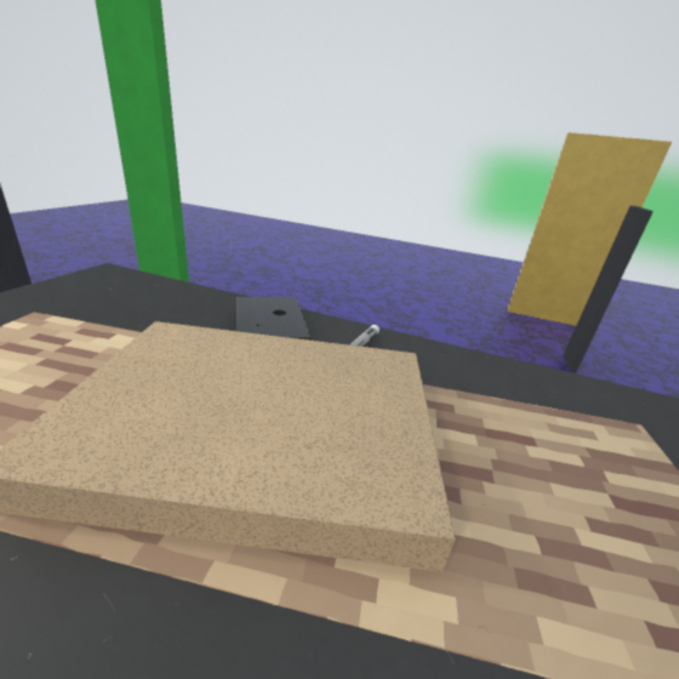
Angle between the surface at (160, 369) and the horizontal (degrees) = 0
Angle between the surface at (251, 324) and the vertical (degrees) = 90
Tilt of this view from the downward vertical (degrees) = 62
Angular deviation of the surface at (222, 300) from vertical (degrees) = 90
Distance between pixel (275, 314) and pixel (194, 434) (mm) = 230
